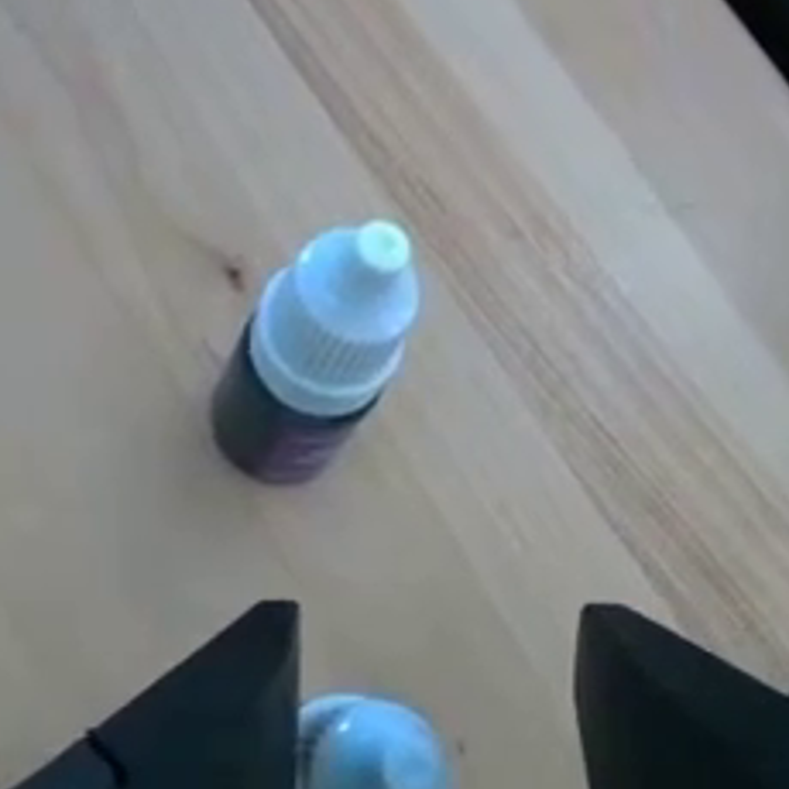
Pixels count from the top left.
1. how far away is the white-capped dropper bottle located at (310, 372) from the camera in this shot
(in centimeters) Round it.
12 cm.
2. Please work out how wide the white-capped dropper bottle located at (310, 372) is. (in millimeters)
17 mm.
